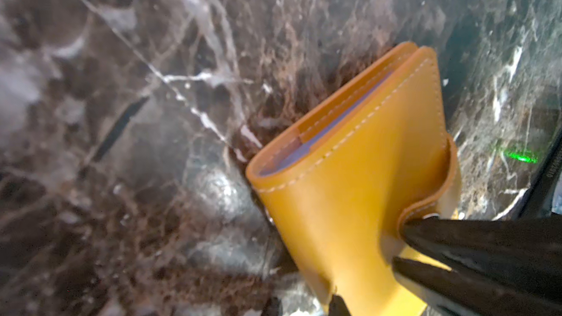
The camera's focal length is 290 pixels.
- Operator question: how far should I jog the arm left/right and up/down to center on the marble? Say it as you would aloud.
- left four centimetres; up eight centimetres
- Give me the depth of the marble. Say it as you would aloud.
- six centimetres
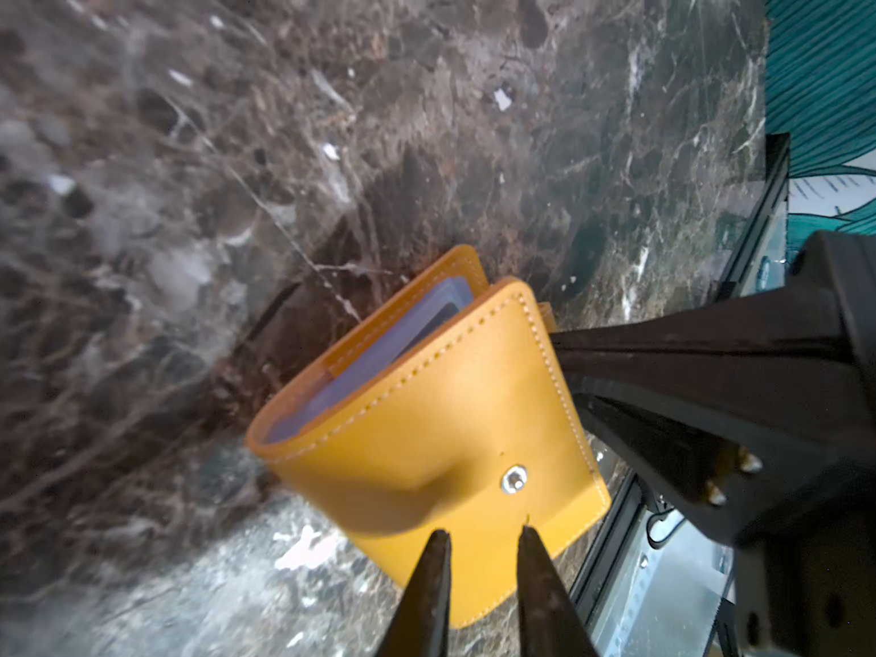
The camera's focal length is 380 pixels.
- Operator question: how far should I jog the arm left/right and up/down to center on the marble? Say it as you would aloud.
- left six centimetres; up eight centimetres
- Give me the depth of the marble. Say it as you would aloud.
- eight centimetres
